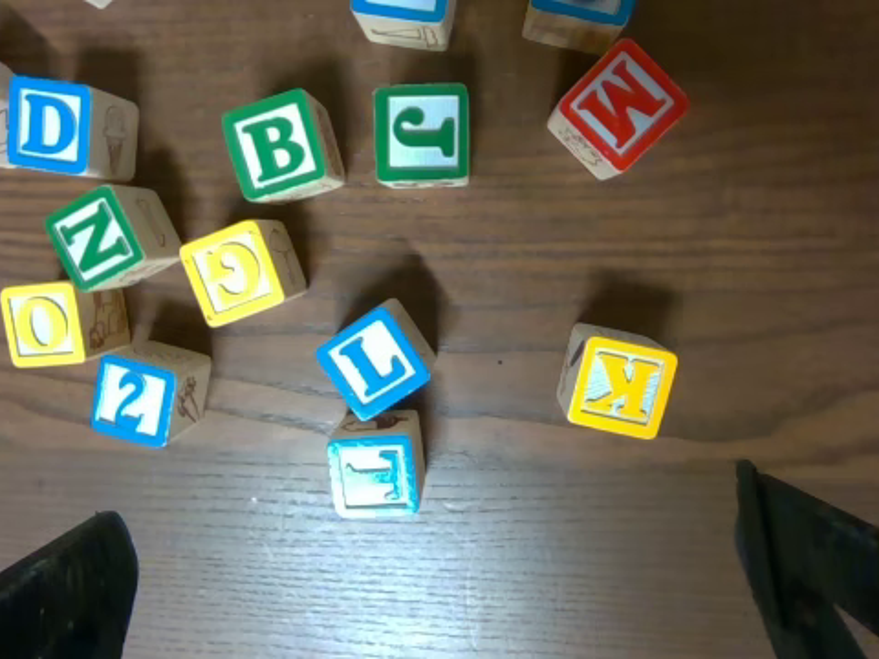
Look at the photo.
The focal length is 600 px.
Scanning sideways across the image, starting from which edge, left or right, would the blue block at (50, 107) turn up sooner?
Left.
In top-left-origin pixel coordinates, is the y of the blue block at (50, 107) minus the y of the yellow-framed cube at (66, 326) positive or negative?
Negative.
If the gripper shifted slightly right, as seen from its camera, would its distance to the yellow-framed cube at (66, 326) become smaller or larger?
Larger.
In a 180-degree rotated copy of this photo, is the gripper to the right of the yellow-framed cube at (66, 326)?
No.
